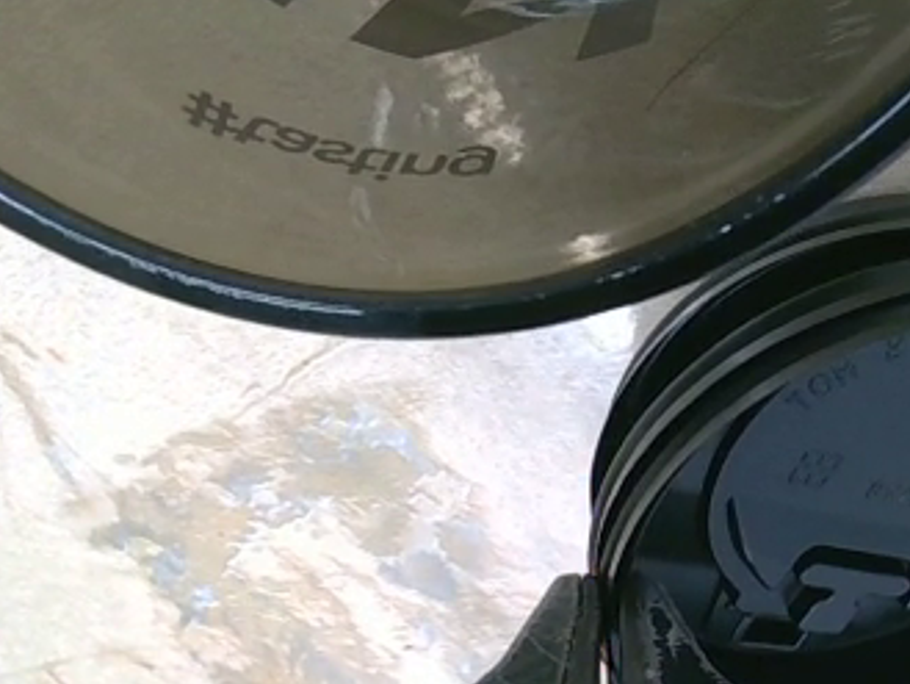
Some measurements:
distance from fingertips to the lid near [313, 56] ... 82 millimeters
